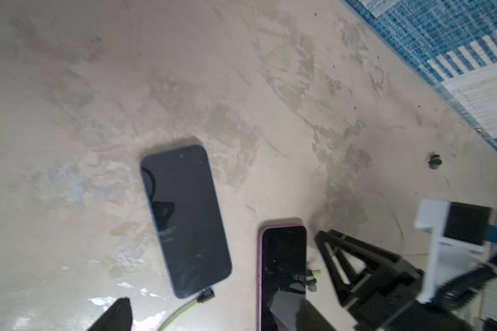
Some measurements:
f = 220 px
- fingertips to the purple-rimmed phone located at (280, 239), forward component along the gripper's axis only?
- Something like 0.155 m.
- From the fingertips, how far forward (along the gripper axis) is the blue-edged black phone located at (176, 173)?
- Estimated 0.143 m.
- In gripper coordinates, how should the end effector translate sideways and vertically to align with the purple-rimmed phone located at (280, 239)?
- It's 0.080 m to the right and 0.092 m down in the gripper's frame.
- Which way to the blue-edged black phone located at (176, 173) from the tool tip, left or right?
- Left, I think.
